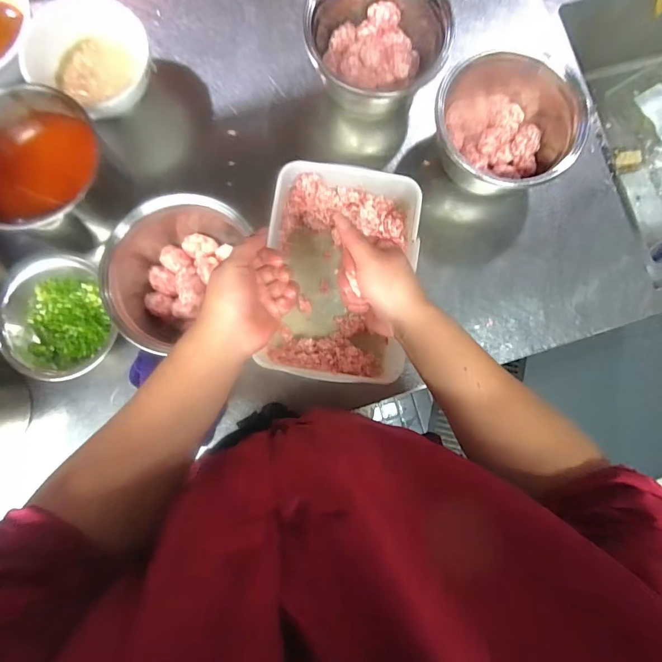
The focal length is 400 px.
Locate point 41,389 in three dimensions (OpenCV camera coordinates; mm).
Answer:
(-425, 86, 588)

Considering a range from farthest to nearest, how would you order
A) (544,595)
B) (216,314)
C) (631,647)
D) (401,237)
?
(401,237), (216,314), (544,595), (631,647)

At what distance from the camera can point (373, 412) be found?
137.4 centimetres

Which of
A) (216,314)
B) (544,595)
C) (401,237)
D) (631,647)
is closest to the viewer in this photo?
(631,647)

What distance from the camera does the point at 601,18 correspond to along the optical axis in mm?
869

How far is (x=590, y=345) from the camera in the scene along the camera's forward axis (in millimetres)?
1624

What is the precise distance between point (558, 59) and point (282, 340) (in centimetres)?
68.0

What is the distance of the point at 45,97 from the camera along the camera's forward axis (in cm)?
53.5

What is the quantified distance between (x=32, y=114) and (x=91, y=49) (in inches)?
5.38

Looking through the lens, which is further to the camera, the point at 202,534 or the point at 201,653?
the point at 202,534

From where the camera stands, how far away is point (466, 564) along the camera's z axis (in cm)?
22.8

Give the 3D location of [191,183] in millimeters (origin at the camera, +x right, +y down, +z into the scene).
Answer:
(-229, -242, 658)

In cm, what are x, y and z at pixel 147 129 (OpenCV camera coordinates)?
(-30.3, -33.3, 66.3)

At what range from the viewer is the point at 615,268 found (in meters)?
0.658

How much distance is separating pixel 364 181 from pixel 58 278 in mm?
478

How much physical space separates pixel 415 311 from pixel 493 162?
39.2 centimetres

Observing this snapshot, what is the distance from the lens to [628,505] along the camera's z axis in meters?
0.277

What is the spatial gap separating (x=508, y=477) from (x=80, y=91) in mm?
782

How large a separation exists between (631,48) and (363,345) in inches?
42.76

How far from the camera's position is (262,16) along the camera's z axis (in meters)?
0.674

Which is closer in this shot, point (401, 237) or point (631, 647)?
point (631, 647)

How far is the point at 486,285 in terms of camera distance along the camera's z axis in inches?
24.99

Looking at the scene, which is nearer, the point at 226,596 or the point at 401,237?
the point at 226,596
